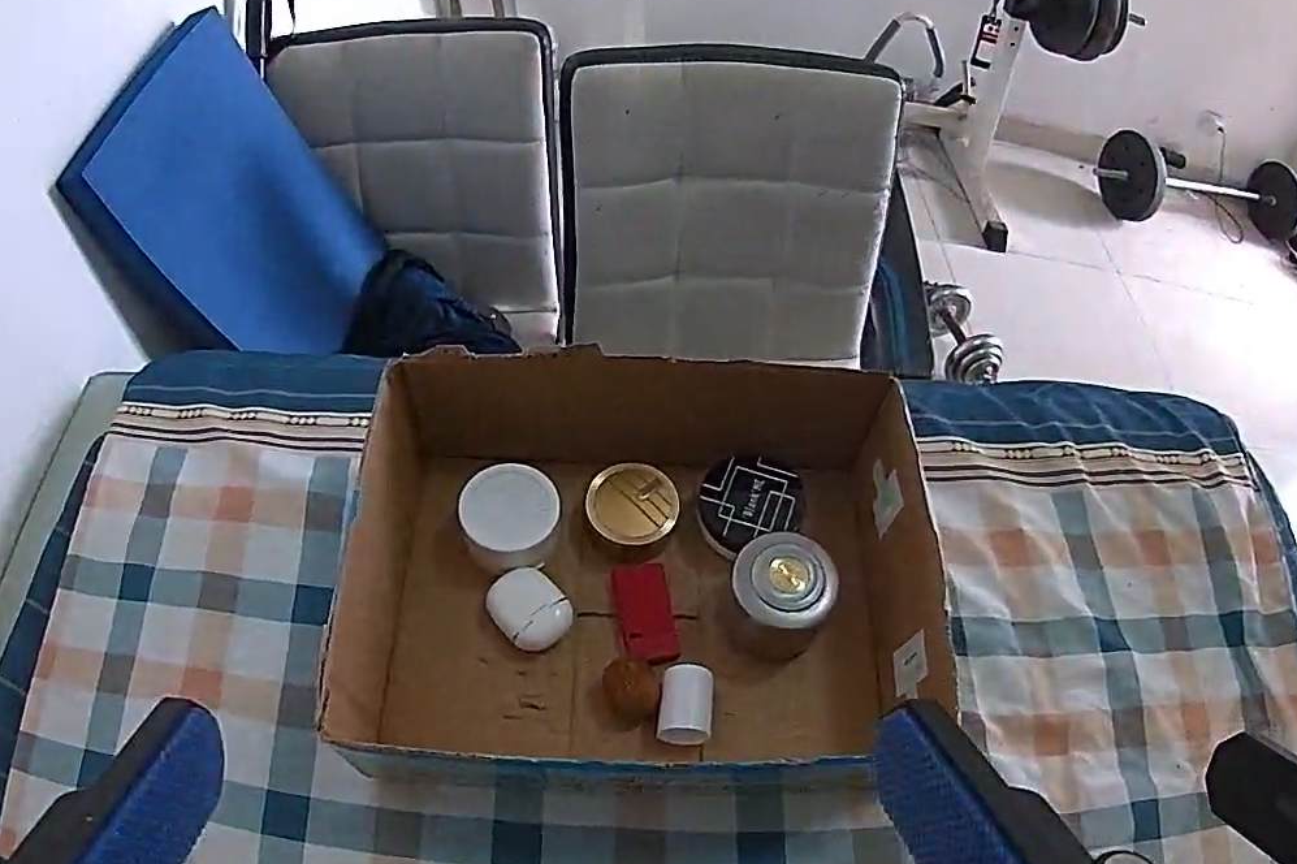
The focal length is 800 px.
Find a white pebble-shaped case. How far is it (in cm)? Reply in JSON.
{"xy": [528, 608], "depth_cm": 48.2}
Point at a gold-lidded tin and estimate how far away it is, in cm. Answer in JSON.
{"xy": [635, 506], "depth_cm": 51.7}
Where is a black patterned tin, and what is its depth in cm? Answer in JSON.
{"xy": [752, 500], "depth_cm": 50.9}
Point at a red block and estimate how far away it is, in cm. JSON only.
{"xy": [645, 608], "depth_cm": 49.7}
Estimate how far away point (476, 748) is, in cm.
45.2
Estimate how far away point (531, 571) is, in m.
0.497
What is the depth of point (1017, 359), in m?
1.530
